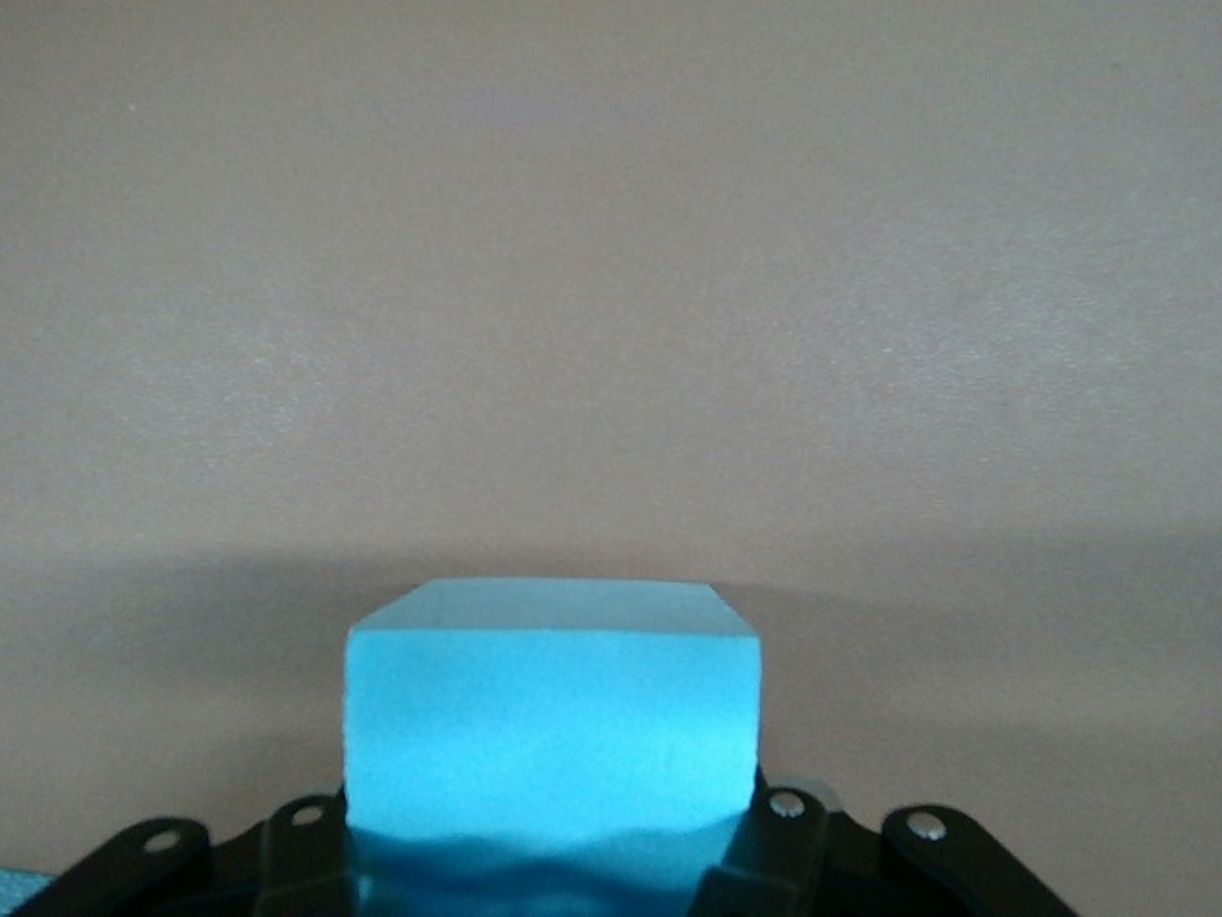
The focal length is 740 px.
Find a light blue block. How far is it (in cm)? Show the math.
Position in the image: (548, 734)
Opposite edges: (346, 747), (757, 747)
Size in the image = 757 - 346 = 411 px
True size ≈ 6.0 cm
Depth = focal length * true size / size in the image = 740 * 6.0 / 411 = 10.8 cm
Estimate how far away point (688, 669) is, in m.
0.11
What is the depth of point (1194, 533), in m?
0.18
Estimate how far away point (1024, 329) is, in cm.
18.3
